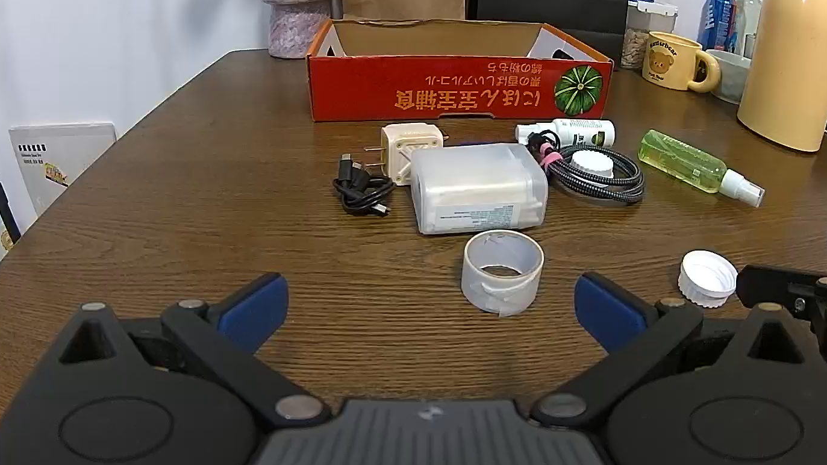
Wedging a spacer between the yellow thermos jug and the white tape roll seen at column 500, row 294, should it be placed just left or right of the yellow thermos jug in the image?
left

Suppose you stand behind the camera facing the same way. Which shoulder, left or right, is the yellow thermos jug farther from?
left

Of the white tape roll and the yellow thermos jug, is the white tape roll the one that isn't nearer the camera?
no

